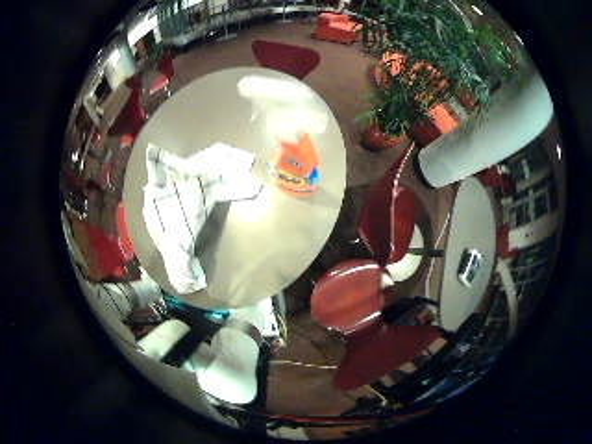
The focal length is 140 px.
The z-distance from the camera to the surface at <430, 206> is 55 inches.
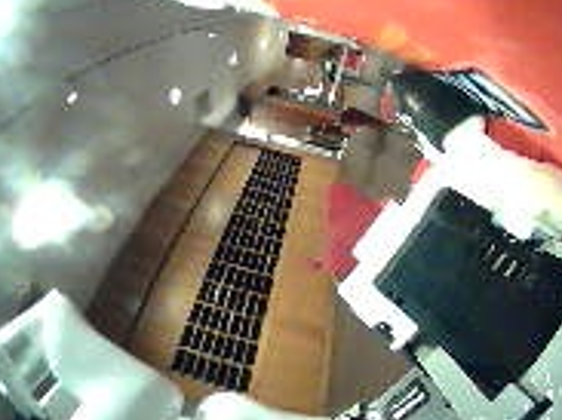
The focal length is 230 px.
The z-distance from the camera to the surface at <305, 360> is 91 inches.
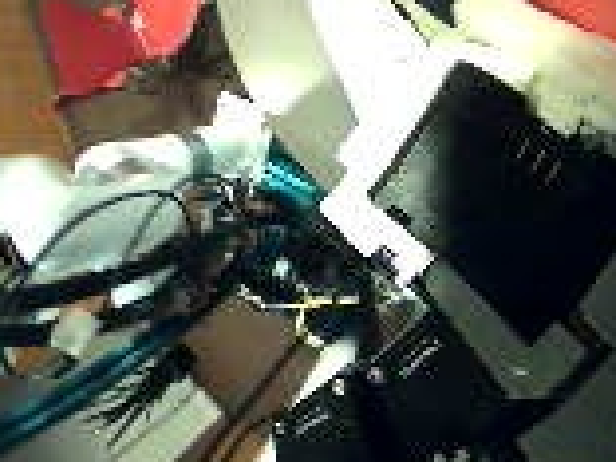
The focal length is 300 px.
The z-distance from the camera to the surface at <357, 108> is 14 inches.
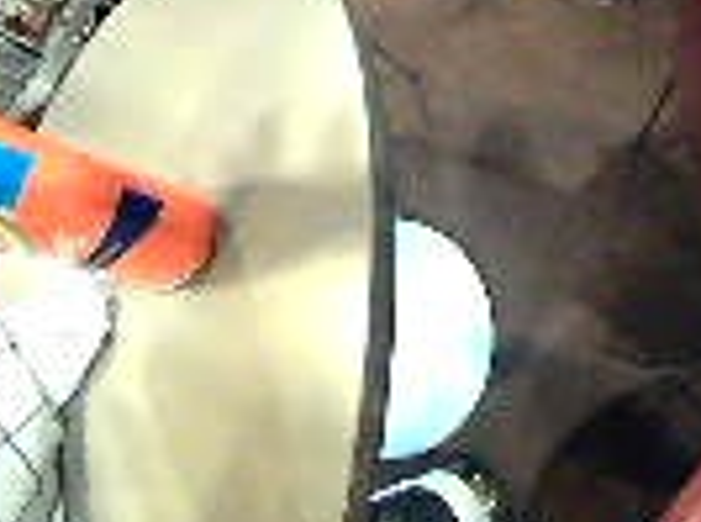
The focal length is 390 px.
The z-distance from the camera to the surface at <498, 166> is 38 inches.
